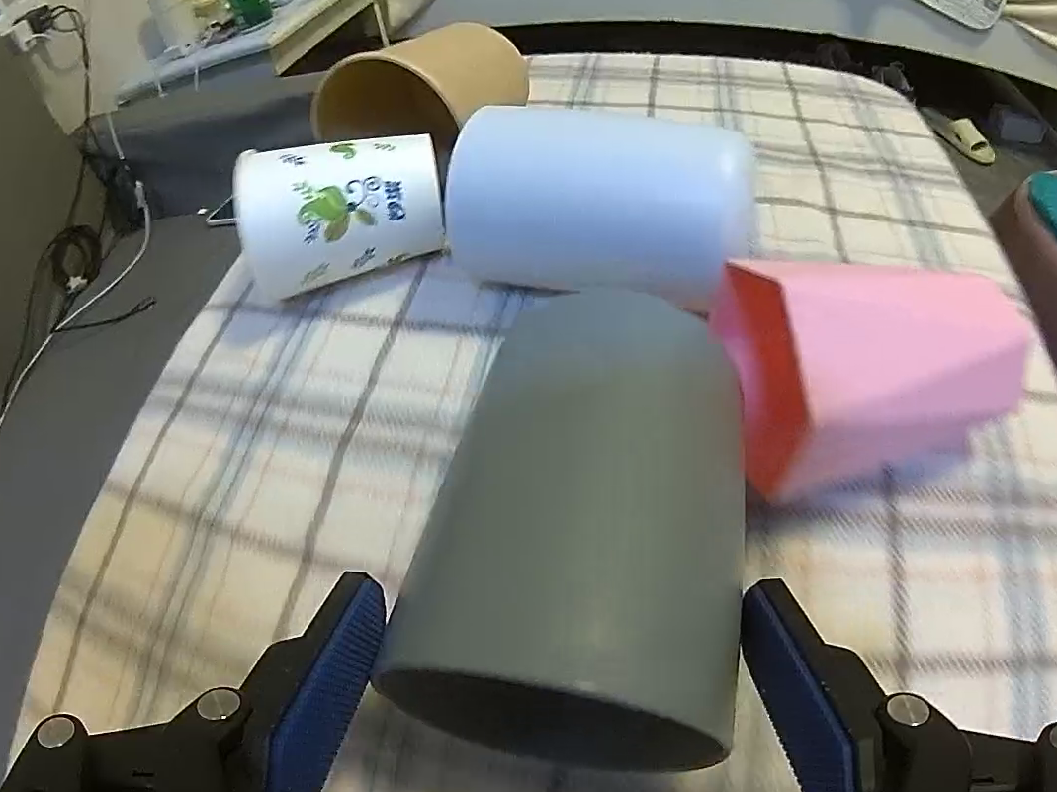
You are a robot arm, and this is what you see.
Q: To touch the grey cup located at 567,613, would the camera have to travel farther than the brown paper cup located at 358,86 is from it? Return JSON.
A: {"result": "no"}
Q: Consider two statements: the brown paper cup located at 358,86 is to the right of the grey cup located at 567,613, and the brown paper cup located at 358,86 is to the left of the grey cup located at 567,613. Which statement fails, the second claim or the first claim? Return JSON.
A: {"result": "the first claim"}
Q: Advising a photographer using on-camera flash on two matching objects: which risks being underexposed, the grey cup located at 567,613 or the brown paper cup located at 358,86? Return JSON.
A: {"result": "the brown paper cup"}
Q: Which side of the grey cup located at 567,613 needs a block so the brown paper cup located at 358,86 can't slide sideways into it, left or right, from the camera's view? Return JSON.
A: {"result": "left"}
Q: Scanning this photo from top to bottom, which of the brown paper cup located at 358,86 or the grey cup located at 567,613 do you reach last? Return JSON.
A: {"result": "the grey cup"}
